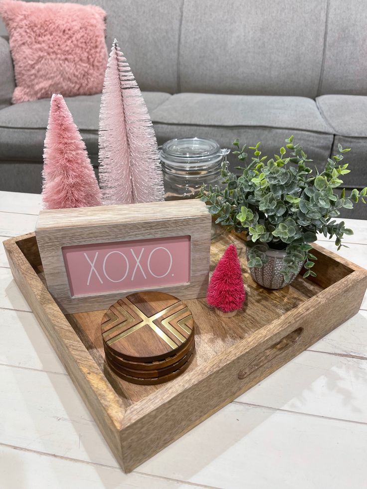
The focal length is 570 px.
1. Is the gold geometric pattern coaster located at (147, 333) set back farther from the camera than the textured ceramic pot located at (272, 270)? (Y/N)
N
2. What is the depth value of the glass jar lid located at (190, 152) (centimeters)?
In this image, the depth of the glass jar lid located at (190, 152) is roughly 89.7 centimeters.
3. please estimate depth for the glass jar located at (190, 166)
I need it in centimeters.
The depth of the glass jar located at (190, 166) is 88.0 centimeters.
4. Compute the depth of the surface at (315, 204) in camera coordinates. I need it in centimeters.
In this image, the depth of the surface at (315, 204) is roughly 71.8 centimeters.
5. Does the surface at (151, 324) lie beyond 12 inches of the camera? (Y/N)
Y
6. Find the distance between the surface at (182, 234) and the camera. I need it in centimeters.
The camera is separated from the surface at (182, 234) by 75.7 centimeters.
